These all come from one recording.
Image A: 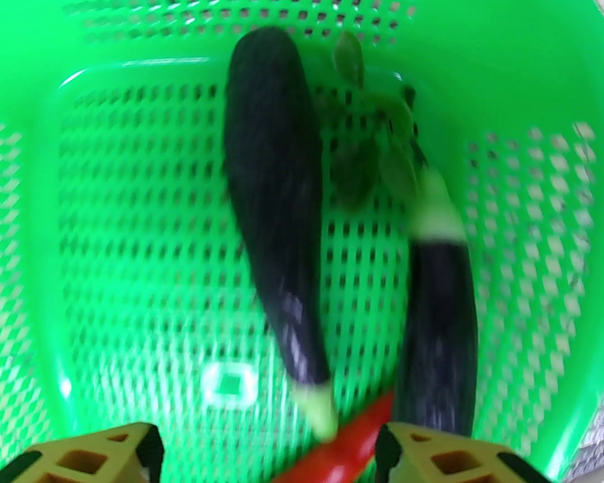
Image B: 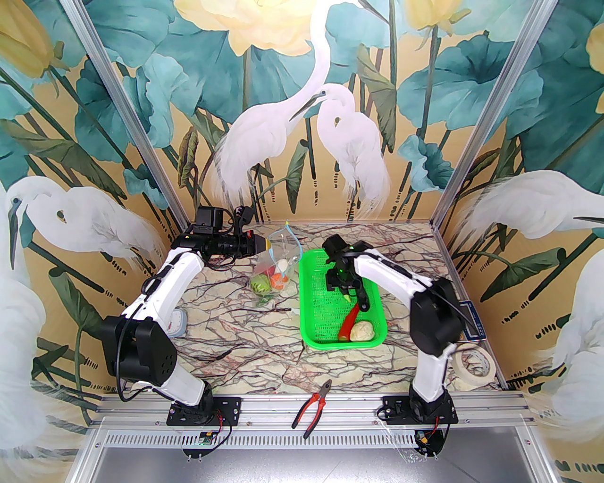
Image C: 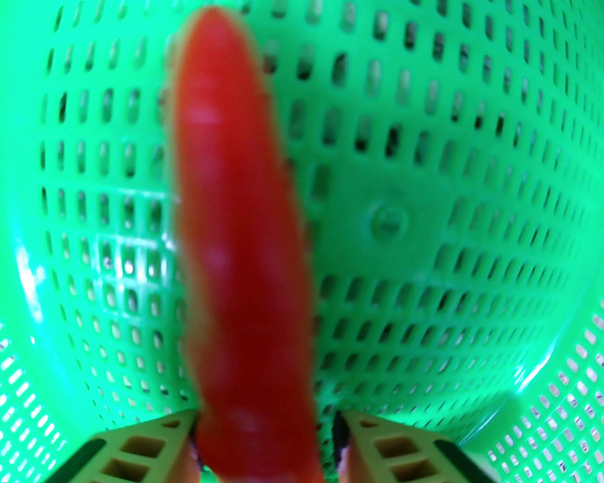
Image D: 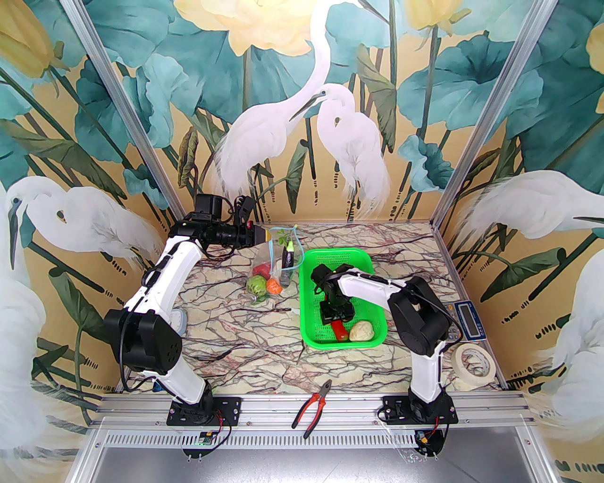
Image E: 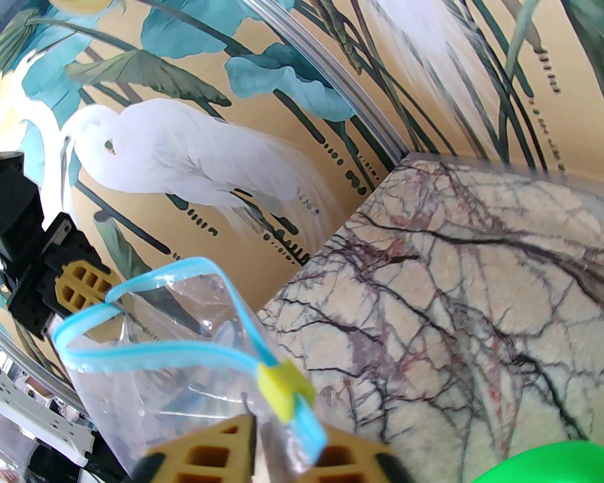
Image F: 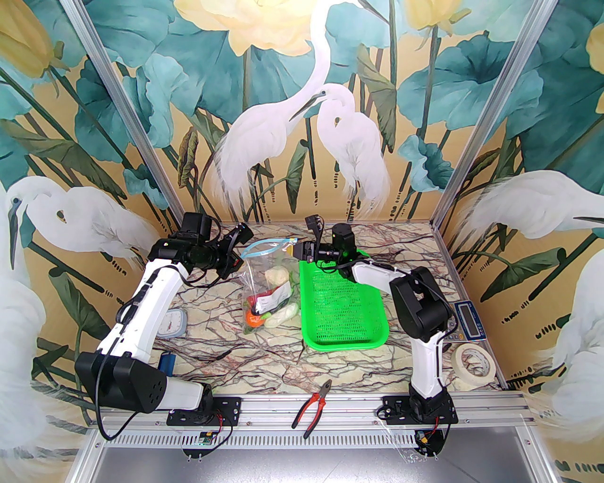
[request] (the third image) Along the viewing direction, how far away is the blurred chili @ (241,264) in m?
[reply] 0.060
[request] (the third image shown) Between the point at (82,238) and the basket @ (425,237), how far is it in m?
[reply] 0.082
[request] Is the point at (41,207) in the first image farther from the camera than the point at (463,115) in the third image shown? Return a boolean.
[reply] True
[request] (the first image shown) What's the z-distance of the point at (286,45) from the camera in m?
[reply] 0.123
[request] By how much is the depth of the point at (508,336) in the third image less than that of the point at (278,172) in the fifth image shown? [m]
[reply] 0.531
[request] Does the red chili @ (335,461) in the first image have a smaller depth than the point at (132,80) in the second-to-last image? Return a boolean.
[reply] True
